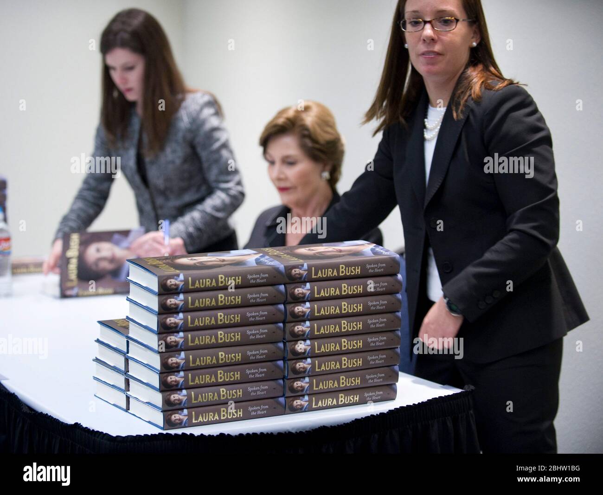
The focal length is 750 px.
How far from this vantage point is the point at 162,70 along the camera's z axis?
3.16 metres

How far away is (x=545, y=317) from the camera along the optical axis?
5.78ft

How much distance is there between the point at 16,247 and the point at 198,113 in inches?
111

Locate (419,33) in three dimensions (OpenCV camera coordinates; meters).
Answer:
(0.28, -0.51, 1.79)

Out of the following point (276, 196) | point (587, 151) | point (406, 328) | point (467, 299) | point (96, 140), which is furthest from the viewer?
point (276, 196)

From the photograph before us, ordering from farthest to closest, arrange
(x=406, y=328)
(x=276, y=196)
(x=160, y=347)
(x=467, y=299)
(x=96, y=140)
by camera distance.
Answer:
(x=276, y=196) → (x=96, y=140) → (x=406, y=328) → (x=467, y=299) → (x=160, y=347)

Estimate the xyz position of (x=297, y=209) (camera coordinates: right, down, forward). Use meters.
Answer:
(-0.02, -0.15, 2.90)

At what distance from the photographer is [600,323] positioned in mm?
2768

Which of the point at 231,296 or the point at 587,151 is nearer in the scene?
the point at 231,296

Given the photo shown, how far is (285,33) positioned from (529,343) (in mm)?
3268

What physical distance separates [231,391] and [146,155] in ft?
6.52

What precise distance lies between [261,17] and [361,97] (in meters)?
1.23

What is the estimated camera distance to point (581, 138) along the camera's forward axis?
2.74 m

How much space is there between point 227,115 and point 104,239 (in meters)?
2.82

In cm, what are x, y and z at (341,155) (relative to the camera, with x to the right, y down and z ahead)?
(15, -36, 292)

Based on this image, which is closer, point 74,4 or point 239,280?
point 239,280

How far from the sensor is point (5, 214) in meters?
2.97

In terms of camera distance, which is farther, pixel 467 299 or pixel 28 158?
pixel 28 158

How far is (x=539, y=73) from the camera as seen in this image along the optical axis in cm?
282

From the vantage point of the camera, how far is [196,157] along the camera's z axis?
3.29m

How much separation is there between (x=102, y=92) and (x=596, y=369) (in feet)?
7.65

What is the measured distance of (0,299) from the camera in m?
2.75

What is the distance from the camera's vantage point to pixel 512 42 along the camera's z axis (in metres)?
2.89
